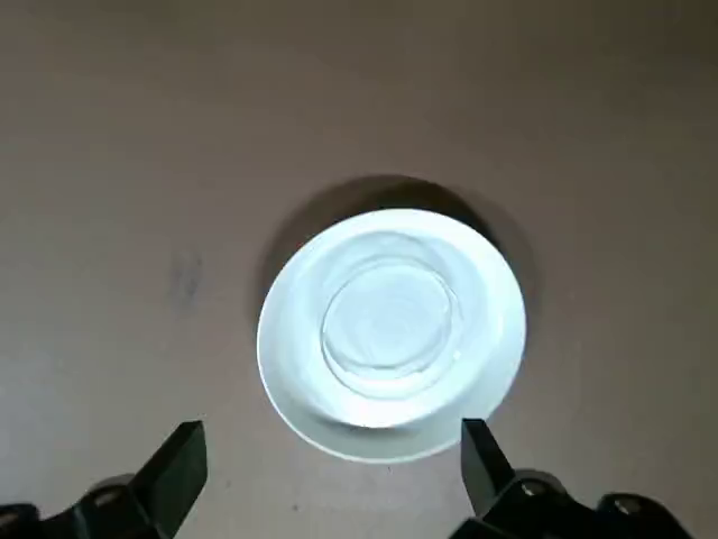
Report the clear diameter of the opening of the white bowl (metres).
approximately 0.177m
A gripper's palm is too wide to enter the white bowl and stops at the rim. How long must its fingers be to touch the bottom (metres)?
approximately 0.016m
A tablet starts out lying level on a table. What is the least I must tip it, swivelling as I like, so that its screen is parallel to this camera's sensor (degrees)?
approximately 17 deg
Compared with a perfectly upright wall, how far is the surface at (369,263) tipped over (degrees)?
approximately 85 deg
